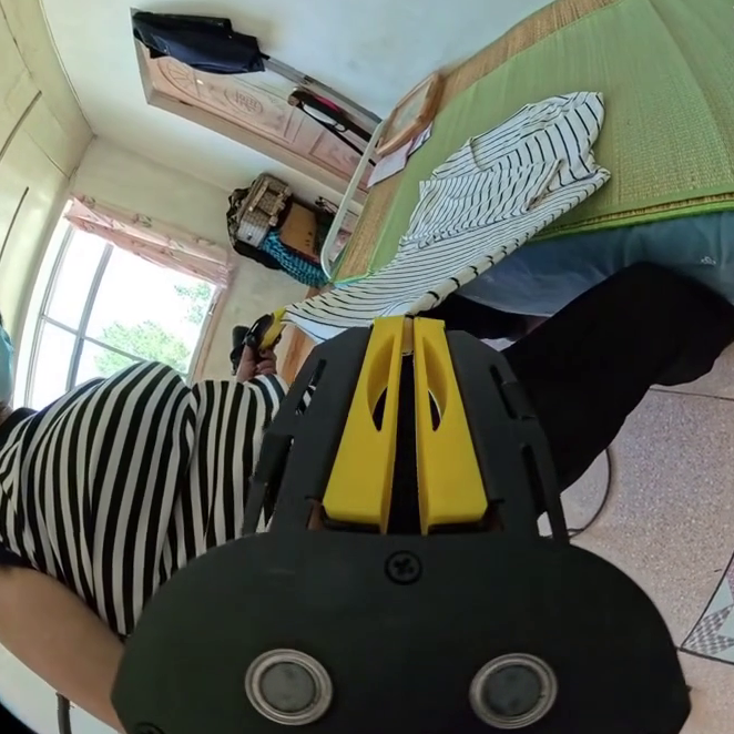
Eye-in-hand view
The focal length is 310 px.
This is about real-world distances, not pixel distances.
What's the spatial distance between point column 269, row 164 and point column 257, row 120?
465 millimeters
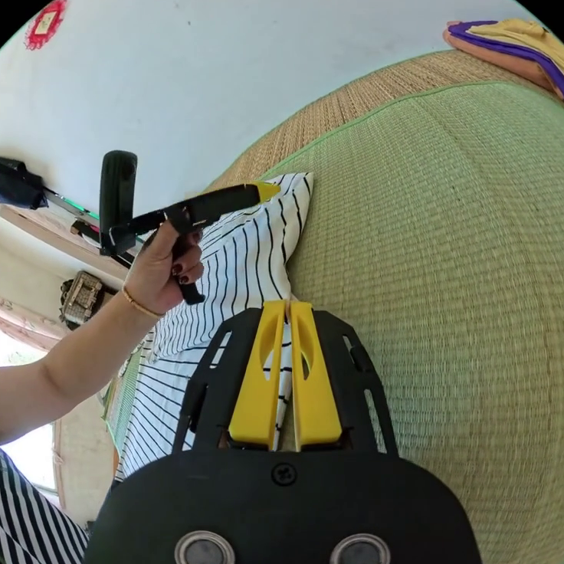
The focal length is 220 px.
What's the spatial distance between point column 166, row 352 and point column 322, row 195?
397 millimeters
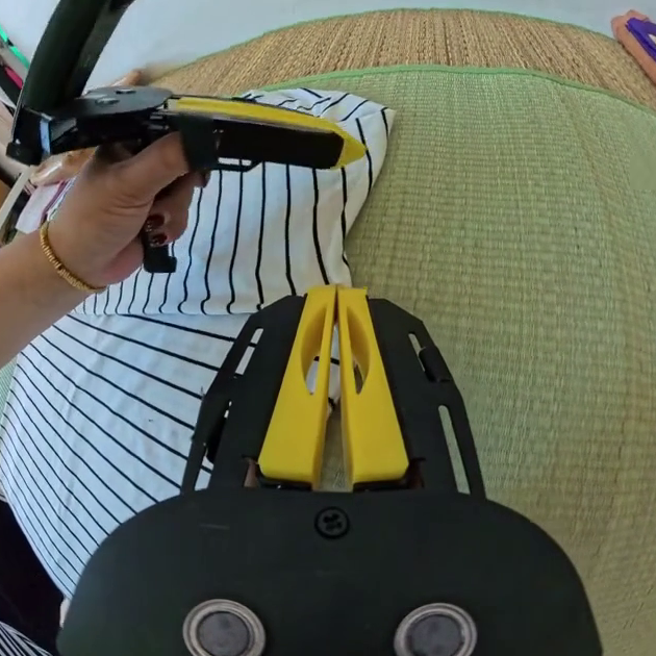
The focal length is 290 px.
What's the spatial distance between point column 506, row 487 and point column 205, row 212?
331 millimeters
